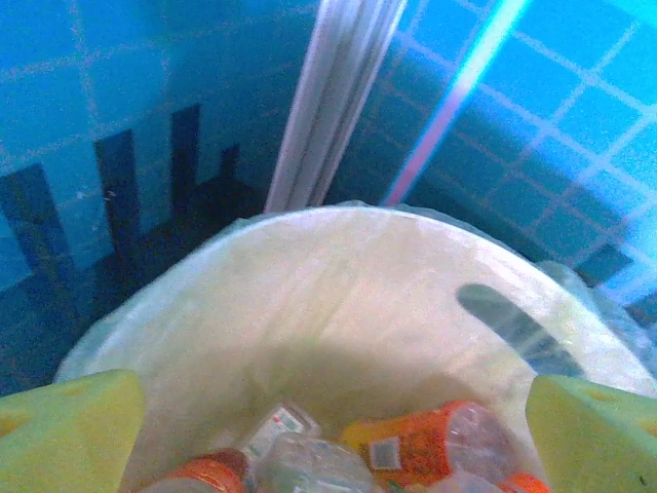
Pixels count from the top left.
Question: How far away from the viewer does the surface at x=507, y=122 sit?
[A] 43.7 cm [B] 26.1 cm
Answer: [B]

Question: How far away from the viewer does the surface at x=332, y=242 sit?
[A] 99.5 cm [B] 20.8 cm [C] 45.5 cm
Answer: [B]

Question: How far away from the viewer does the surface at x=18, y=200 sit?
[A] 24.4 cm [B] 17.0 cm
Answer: [B]

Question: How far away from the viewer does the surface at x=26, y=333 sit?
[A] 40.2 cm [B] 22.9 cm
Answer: [B]

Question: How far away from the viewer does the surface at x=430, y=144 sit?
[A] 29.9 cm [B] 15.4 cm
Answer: [A]

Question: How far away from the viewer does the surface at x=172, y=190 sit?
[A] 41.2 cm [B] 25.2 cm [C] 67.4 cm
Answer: [B]

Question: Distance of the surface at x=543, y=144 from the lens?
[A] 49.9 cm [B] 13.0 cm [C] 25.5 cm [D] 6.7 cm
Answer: [C]

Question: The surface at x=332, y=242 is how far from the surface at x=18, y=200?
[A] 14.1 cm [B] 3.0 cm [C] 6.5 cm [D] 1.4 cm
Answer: [A]

